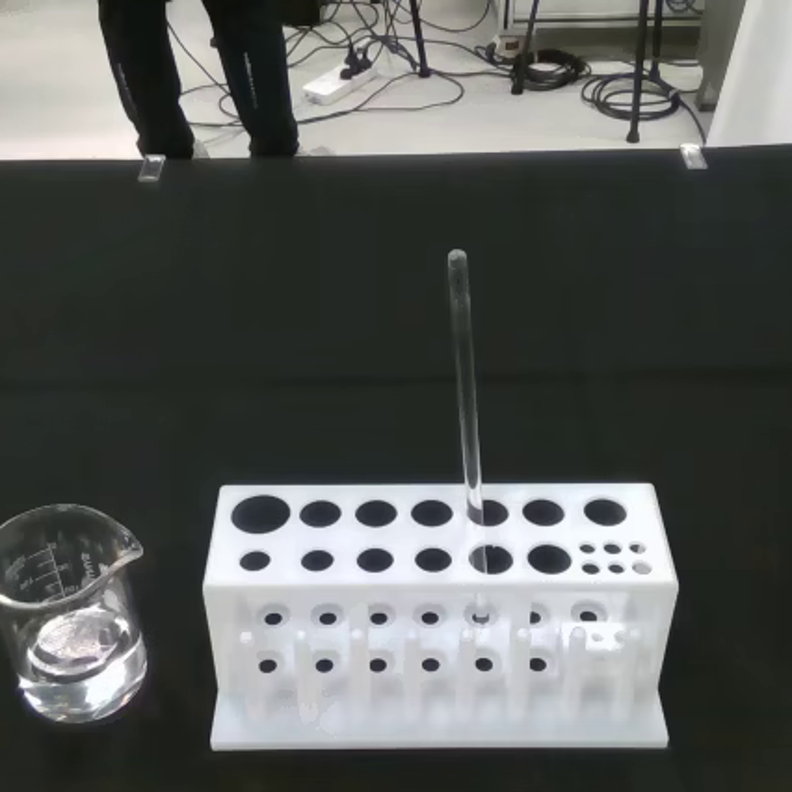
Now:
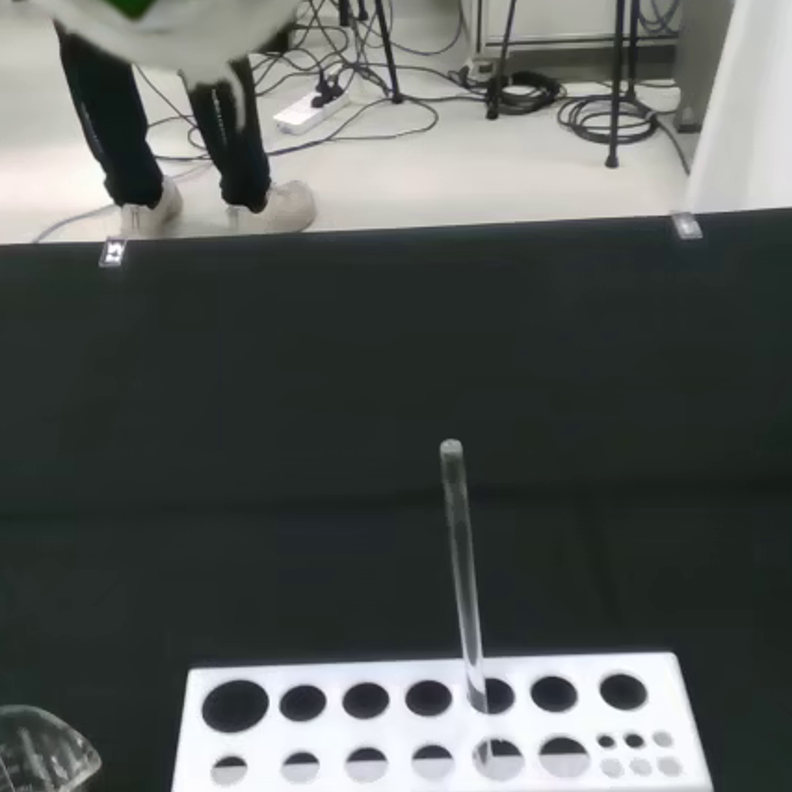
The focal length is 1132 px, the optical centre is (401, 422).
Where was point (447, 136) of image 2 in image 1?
[472, 110]
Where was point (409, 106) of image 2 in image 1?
[436, 80]
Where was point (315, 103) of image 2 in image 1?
[343, 75]
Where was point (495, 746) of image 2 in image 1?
[489, 551]
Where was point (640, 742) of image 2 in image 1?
[617, 550]
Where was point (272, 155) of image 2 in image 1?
[301, 123]
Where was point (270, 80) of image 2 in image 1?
[301, 53]
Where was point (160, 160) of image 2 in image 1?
[193, 126]
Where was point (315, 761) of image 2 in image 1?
[330, 557]
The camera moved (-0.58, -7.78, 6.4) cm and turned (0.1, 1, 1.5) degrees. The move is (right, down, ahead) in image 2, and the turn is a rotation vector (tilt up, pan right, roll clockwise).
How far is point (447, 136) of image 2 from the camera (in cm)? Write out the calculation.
Match in image 1: (472, 110)
Lens distortion: small
Without the rotation = (472, 110) rotated by (-0.1, -1, -1.5) degrees = (444, 111)
Parallax in y = 111 - 136 = -25 px
Pixels from centre = 111 - 422 = -311 px
Depth = (focal length × move down - pixels from centre × move ahead) / parallax = (1132 × (-7.78) - (-311) × 6.4) / (-25) = (-8806.96 - (-1990.4)) / (-25) = -6816.56 / (-25) = 272.7 cm
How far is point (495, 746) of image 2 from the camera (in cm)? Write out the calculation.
Match in image 1: (489, 551)
Lens distortion: small
Without the rotation = (489, 551) rotated by (-0.1, -1, -1.5) degrees = (473, 551)
Parallax in y = 551 - 746 = -195 px
Pixels from centre = 551 - 422 = 129 px
Depth = (focal length × move down - pixels from centre × move ahead) / parallax = (1132 × (-7.78) - 129 × 6.4) / (-195) = (-8806.96 - 825.6) / (-195) = -9632.56 / (-195) = 49.4 cm
